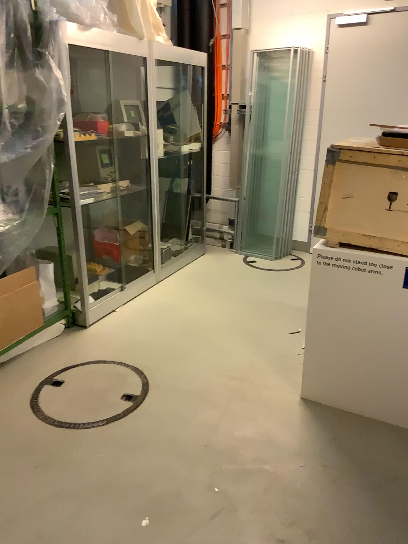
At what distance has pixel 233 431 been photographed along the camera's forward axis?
225cm

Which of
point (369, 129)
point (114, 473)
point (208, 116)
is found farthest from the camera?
point (208, 116)

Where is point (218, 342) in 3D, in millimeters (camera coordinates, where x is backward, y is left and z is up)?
(-3121, -109, -525)

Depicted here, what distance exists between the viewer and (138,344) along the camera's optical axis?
3092 mm

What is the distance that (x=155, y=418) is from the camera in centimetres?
234

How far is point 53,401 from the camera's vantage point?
2473 mm

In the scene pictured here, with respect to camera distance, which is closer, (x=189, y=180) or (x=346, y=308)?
(x=346, y=308)

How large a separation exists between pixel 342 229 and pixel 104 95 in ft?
9.76

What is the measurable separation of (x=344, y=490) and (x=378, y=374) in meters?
0.61

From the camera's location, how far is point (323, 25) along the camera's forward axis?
4.31m

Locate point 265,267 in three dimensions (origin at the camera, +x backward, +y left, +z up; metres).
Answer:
(-4.50, -0.62, -0.02)

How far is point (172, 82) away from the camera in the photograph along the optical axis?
4070 mm

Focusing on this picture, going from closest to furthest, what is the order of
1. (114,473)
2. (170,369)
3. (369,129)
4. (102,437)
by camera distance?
(114,473), (102,437), (170,369), (369,129)

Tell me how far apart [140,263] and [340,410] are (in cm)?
228

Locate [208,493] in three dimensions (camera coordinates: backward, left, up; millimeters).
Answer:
(-1881, -21, -944)

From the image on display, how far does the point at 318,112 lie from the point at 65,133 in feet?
8.96

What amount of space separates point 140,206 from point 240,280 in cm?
113

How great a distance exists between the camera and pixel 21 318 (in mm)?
2867

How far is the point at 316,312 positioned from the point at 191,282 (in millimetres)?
1943

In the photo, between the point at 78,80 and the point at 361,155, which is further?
the point at 78,80

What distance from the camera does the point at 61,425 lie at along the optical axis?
2295 mm

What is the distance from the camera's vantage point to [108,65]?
424 centimetres

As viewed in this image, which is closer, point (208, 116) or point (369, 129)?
point (369, 129)
